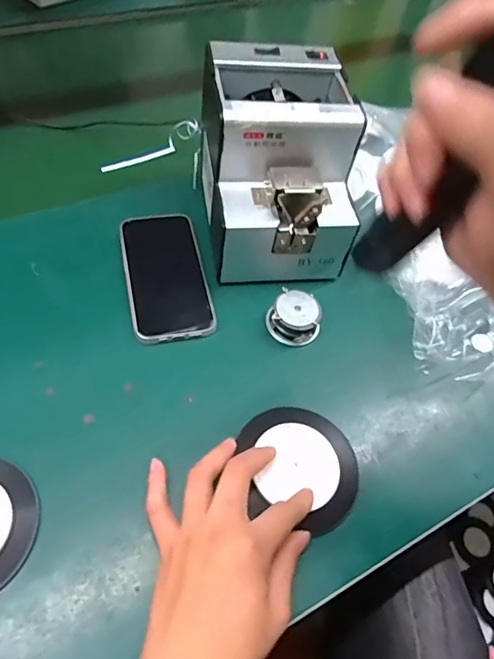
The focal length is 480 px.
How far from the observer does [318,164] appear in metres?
0.474

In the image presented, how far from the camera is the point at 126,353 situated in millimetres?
419

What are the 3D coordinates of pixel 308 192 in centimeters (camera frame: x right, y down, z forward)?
(5.3, -12.0, 42.1)

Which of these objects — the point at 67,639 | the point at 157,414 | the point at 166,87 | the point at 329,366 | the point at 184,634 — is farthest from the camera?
the point at 166,87

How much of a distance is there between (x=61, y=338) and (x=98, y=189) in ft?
1.169

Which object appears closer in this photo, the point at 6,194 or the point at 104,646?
the point at 104,646

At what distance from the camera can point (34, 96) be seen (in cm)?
86.0

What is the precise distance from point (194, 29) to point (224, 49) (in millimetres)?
558

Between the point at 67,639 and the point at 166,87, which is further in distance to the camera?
the point at 166,87

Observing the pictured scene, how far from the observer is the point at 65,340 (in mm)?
422

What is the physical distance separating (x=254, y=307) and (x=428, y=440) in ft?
0.639

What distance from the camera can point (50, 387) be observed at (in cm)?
39.5

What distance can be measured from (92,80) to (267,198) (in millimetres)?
654

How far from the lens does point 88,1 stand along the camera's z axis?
819mm

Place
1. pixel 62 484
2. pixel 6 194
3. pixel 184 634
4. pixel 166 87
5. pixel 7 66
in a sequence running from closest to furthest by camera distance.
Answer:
pixel 184 634 → pixel 62 484 → pixel 6 194 → pixel 7 66 → pixel 166 87

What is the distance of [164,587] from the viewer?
30.0 centimetres

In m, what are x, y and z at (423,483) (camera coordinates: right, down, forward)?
(0.142, 0.124, 0.388)

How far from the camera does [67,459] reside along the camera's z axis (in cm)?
36.5

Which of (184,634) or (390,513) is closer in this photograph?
(184,634)

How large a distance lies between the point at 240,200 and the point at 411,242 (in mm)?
191

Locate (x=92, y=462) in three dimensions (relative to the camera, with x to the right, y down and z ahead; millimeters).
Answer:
(-119, 101, 369)

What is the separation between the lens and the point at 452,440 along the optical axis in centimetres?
41.3

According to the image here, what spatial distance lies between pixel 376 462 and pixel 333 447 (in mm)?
39
